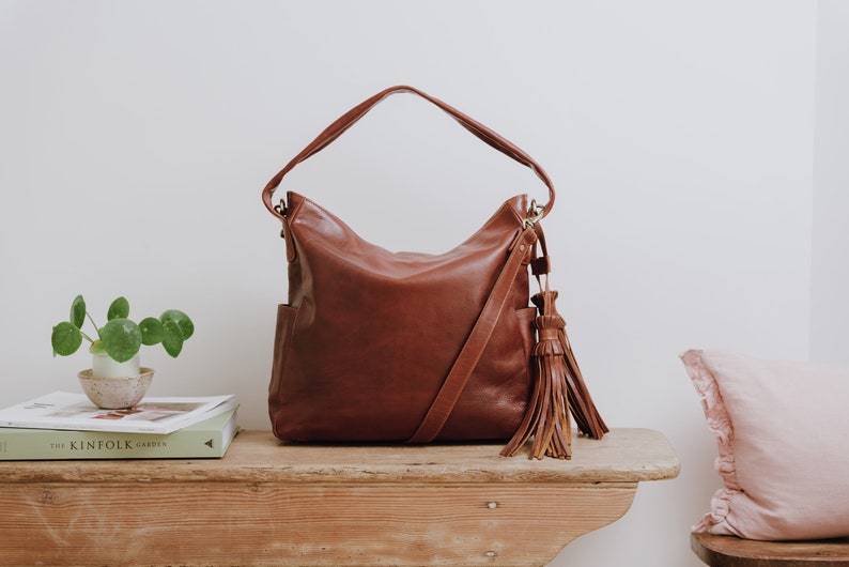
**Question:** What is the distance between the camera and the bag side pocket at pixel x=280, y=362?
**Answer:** 130.5 centimetres

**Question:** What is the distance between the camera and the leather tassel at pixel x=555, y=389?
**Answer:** 126.7 centimetres

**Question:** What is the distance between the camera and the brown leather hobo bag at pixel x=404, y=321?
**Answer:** 125.3 centimetres

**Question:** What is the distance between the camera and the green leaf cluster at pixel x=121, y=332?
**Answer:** 125.4 centimetres

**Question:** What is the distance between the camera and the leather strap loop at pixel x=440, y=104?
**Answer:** 134.2 centimetres

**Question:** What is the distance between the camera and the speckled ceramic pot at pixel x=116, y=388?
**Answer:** 129.0 centimetres

